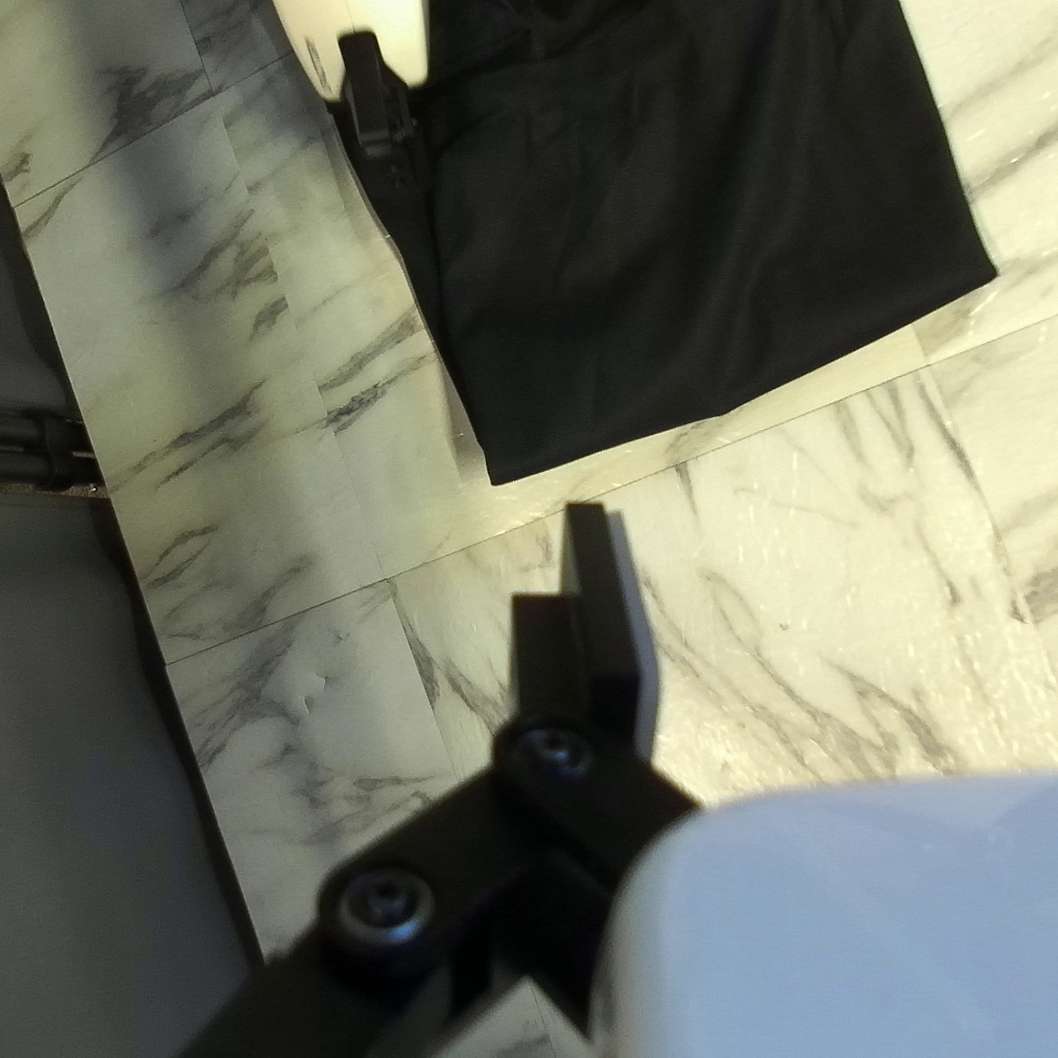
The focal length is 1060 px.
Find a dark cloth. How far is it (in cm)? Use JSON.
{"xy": [681, 218], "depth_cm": 54.4}
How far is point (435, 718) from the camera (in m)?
0.60
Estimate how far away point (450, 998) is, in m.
0.10
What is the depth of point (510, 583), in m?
0.59
